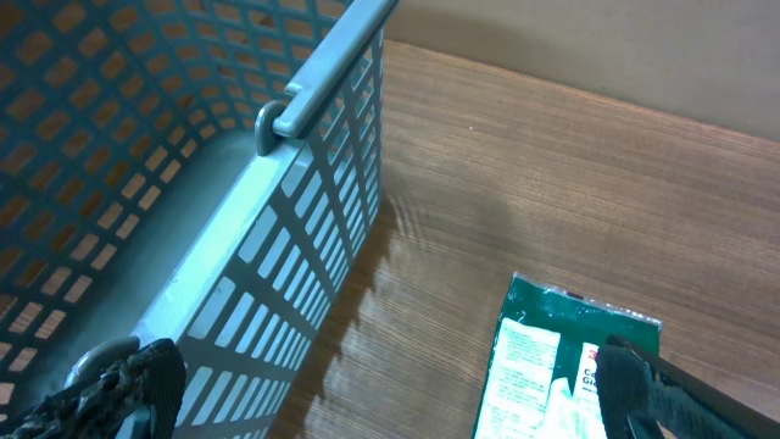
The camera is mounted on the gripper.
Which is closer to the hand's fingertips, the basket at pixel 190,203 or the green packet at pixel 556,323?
That's the green packet.
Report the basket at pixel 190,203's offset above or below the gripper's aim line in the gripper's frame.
The gripper's vertical error to the basket at pixel 190,203, expressed in its own frame, is 10.2 cm down.
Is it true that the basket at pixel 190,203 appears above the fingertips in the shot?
Yes.
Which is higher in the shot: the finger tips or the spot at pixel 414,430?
In the shot, the finger tips appear higher than the spot at pixel 414,430.
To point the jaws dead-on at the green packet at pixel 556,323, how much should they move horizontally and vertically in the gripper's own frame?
Move 15.0 cm to the right and 17.0 cm down.
